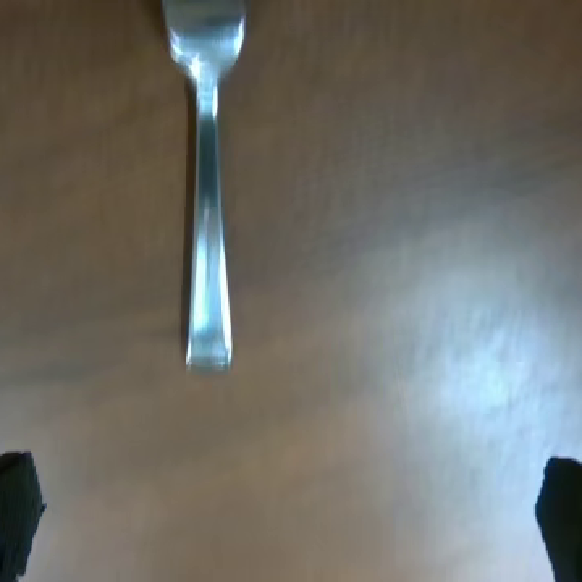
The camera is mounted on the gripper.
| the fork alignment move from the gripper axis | left: 30 mm; up: 74 mm |
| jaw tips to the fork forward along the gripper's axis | 130 mm |
